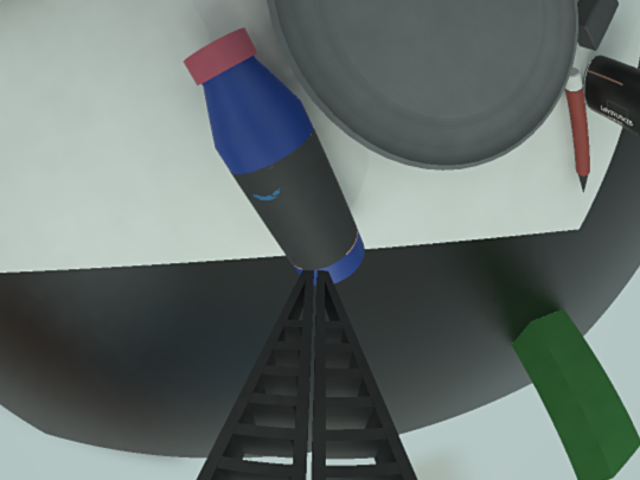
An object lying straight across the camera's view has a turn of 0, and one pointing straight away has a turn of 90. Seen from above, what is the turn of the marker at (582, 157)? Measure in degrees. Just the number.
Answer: 51
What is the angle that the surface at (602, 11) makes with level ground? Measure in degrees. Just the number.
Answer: 1
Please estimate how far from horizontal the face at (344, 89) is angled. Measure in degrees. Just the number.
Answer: 22
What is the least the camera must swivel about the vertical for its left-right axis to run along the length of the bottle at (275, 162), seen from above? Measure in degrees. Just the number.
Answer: 68
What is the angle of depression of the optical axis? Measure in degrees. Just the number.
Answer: 50
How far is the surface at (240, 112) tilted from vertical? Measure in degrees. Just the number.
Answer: 70
